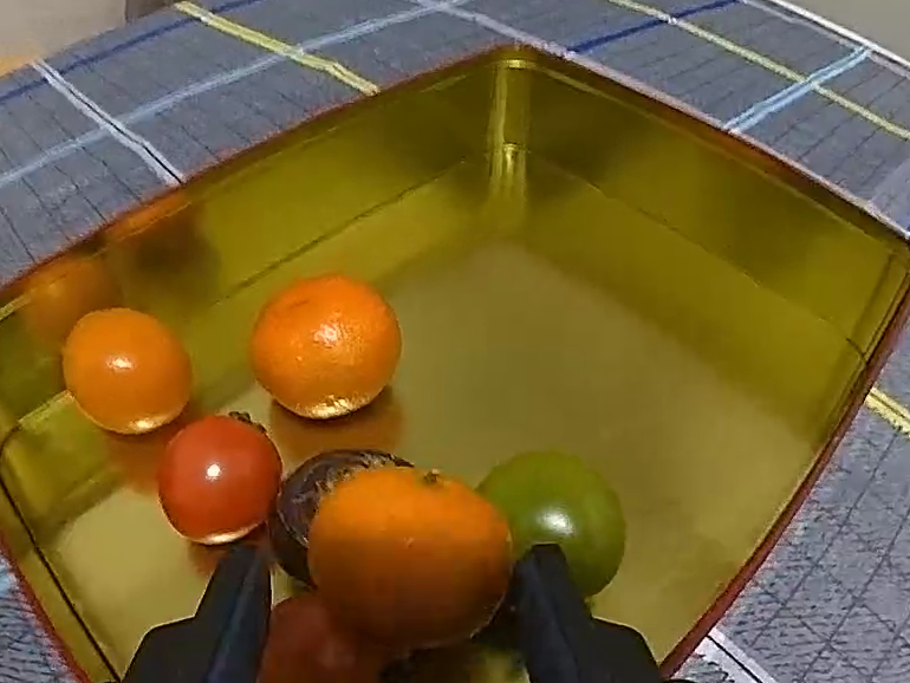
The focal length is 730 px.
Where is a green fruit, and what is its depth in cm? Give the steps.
Position in the image: (548, 499)
Endpoints: (525, 452), (601, 589)
Apparent size = √((601 − 525)² + (589 − 452)²) = 157 px
True size ≈ 3.4 cm
Depth = focal length × true size ÷ apparent size = 730 × 3.4 ÷ 157 = 15.8 cm
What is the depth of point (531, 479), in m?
0.151
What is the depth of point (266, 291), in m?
0.239
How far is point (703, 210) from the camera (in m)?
0.237
